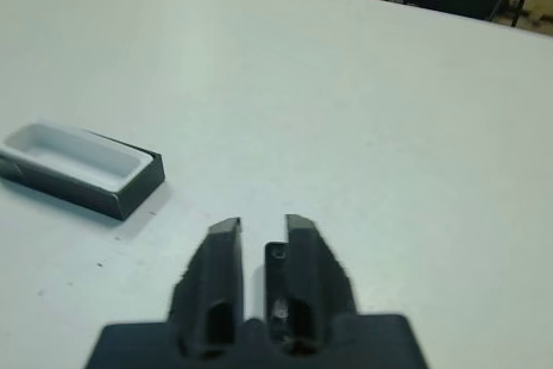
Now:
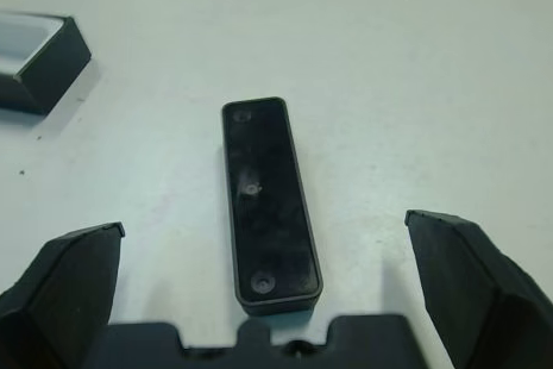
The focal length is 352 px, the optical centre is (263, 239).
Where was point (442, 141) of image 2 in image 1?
[426, 293]
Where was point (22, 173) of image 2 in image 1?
[99, 265]
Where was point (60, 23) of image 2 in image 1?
[150, 157]
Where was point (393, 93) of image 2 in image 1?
[390, 249]
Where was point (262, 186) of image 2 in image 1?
[292, 312]
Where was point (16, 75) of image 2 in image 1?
[115, 193]
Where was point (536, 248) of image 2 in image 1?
out of view
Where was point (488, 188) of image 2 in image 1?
[458, 338]
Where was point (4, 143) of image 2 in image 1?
[87, 238]
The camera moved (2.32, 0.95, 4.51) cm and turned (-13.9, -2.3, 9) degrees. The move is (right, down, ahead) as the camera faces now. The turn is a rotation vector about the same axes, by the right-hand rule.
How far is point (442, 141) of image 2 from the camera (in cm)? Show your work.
In image 1: (426, 293)
Lens distortion: small
With the camera's turn undone = (426, 293) rotated by (13.9, 2.3, -9) degrees = (444, 180)
Parallax in y = 180 - 141 = 39 px
Pixels from centre = 180 - 239 = -59 px
Depth = (focal length * move down - pixels from centre * move ahead) / parallax = (352 * 0.95 - (-59) * 4.51) / 39 = (334.4 - (-266.09)) / 39 = 600.49 / 39 = 15.4 cm
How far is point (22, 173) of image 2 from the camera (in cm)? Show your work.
In image 1: (99, 265)
Lens distortion: small
With the camera's turn undone = (99, 265) rotated by (13.9, 2.3, -9) degrees = (115, 204)
Parallax in x = 115 - 22 = 93 px
Pixels from centre = 115 - 263 = -148 px
Depth = (focal length * move right - pixels from centre * move ahead) / parallax = (352 * 2.32 - (-148) * 4.51) / 93 = (816.64 - (-667.48)) / 93 = 1484.12 / 93 = 16.0 cm
